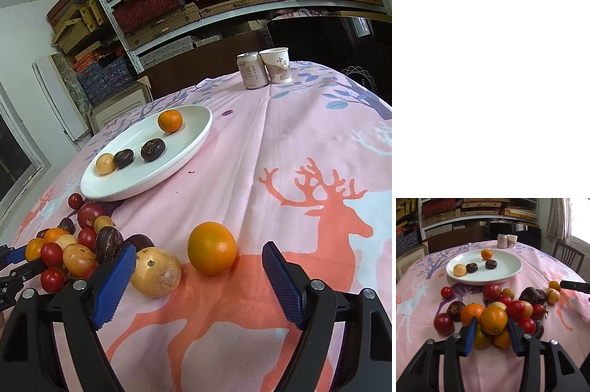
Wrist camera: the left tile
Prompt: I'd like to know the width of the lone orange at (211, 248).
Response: 4 cm

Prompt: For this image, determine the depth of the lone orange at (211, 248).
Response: 13 cm

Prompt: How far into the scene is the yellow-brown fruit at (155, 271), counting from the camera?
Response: 13 cm

